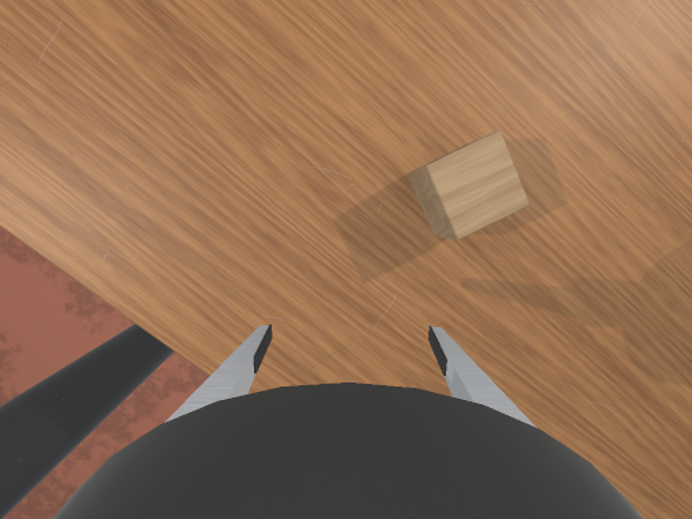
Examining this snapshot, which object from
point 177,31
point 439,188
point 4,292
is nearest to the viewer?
point 439,188

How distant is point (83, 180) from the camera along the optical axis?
0.215 meters

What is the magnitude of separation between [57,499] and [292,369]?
3.508 ft

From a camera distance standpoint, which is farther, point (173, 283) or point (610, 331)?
point (610, 331)

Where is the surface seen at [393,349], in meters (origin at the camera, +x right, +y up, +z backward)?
(0.032, -0.059, -0.242)

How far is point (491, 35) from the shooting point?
22.1 centimetres

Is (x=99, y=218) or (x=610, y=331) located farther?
(x=610, y=331)

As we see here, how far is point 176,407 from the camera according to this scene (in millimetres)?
887

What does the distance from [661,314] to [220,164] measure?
30.9 cm

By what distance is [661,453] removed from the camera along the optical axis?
0.268m

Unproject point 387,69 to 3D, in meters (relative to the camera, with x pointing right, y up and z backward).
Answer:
(0.025, 0.113, -0.219)

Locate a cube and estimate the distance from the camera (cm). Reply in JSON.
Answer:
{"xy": [469, 188], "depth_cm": 18.9}

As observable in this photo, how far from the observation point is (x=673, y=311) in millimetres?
254

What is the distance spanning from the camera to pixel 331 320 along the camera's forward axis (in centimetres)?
23.7

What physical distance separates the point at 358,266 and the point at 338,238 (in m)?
0.022

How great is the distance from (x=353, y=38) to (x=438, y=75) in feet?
0.181

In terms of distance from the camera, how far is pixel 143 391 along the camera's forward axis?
876mm

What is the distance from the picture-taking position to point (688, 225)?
24.6 centimetres
